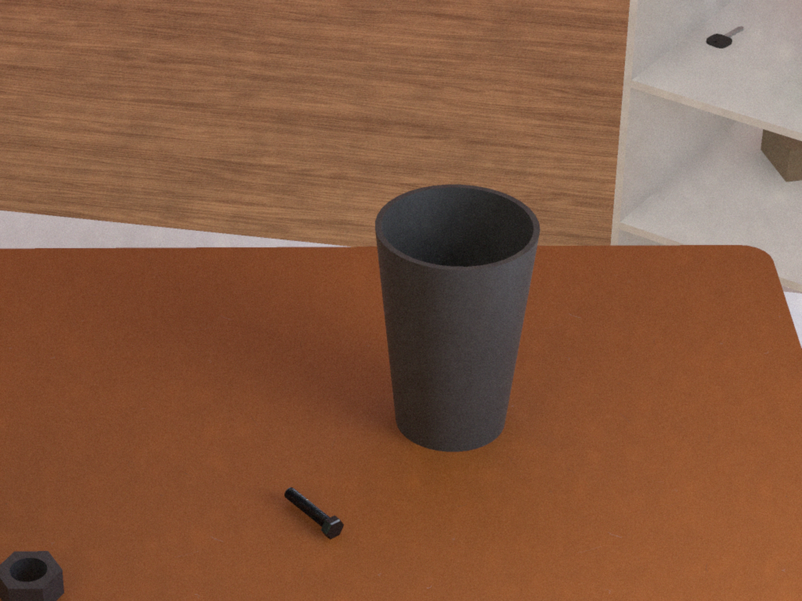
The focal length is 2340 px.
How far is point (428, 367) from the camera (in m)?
1.09
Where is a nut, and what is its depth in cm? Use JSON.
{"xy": [30, 577], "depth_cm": 103.5}
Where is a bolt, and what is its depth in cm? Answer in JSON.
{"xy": [315, 513], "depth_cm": 107.0}
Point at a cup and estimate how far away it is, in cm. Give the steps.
Position in the image: (454, 308)
Edges: (418, 443), (465, 185)
Size in pixels = √((465 - 418)² + (443 - 185)²) = 262 px
True size ≈ 12.6 cm
Distance = focal length · true size / size in pixels = 2340 · 12.6 / 262 = 112.5 cm
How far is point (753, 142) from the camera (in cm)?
247.1
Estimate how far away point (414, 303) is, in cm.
107.2
